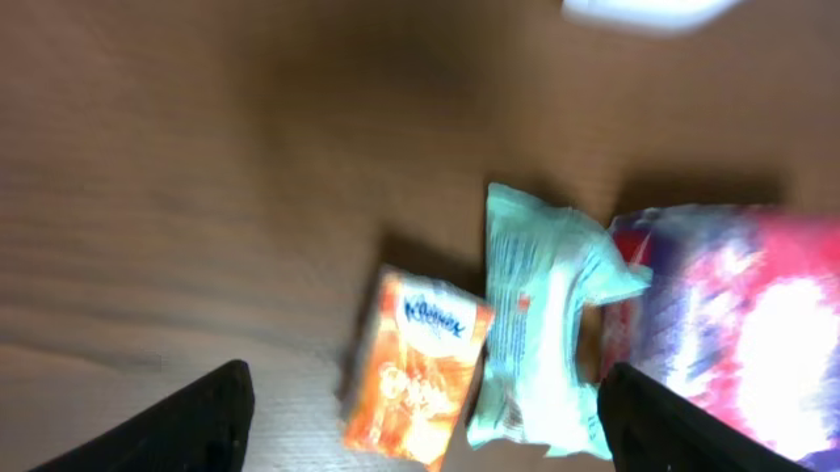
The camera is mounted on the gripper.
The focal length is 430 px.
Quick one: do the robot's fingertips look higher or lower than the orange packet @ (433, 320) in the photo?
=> lower
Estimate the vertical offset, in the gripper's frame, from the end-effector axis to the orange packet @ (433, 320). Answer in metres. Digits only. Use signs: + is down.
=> 0.035
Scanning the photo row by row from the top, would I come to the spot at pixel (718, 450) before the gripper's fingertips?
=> no
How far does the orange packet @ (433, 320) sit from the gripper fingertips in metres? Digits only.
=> 0.079
